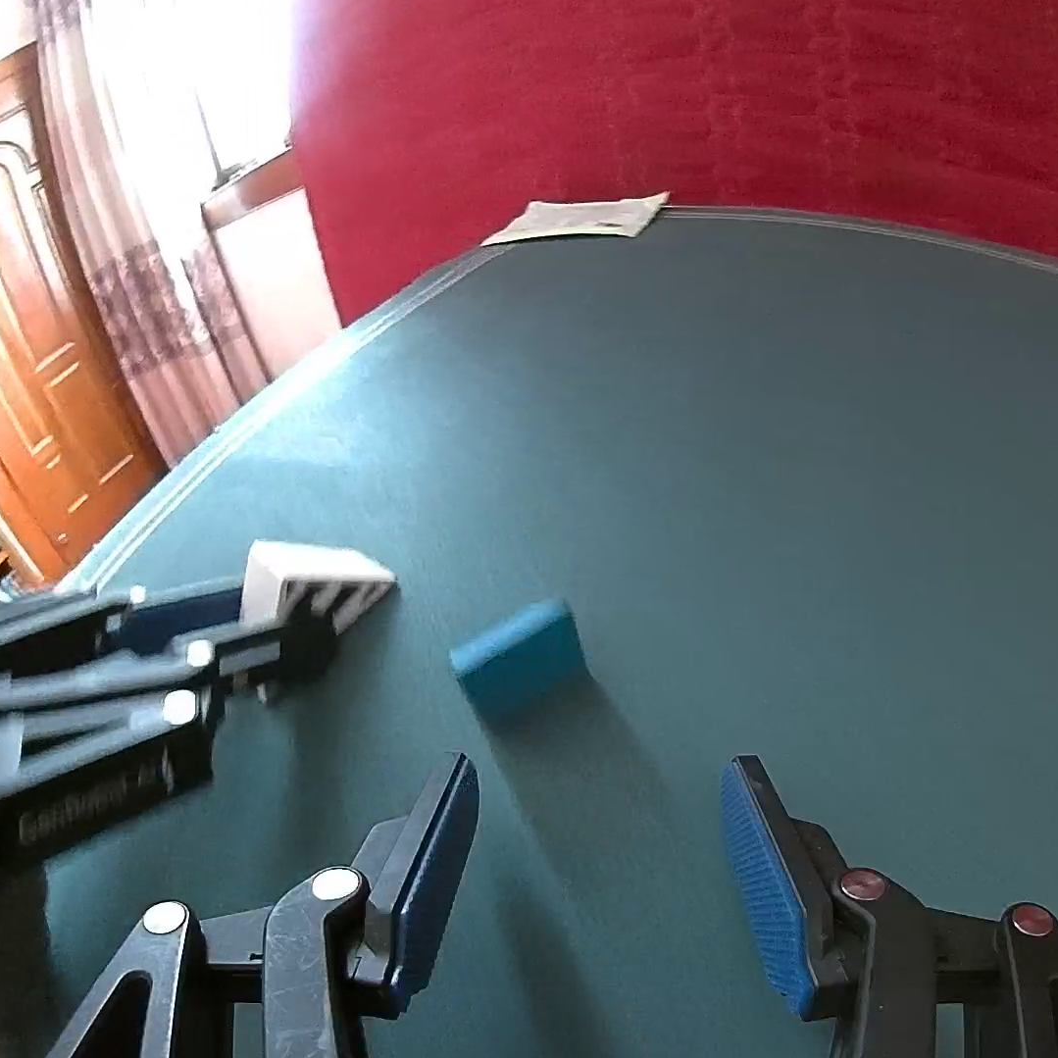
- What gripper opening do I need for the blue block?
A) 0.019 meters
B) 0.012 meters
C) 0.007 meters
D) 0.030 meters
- D) 0.030 meters
